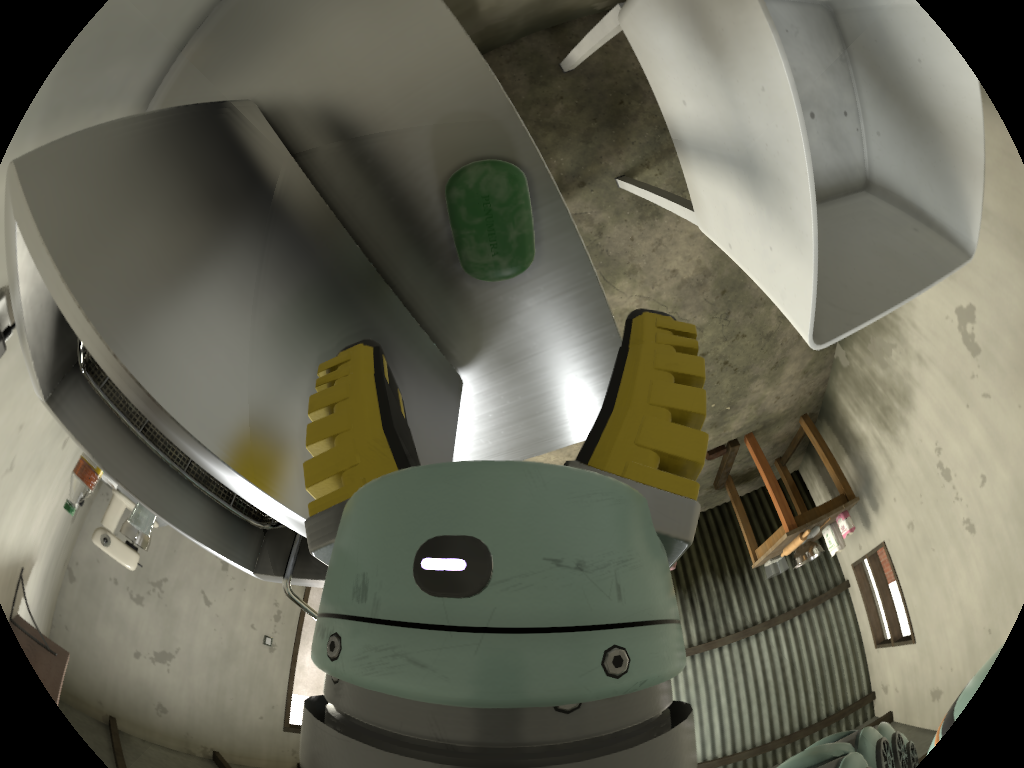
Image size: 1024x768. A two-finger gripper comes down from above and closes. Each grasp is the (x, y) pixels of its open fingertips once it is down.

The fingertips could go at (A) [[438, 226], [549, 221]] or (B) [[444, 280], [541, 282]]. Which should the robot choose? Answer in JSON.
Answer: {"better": "A", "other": "slips"}

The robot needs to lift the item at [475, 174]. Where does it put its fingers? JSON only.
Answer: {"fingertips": [[440, 225], [546, 210]]}

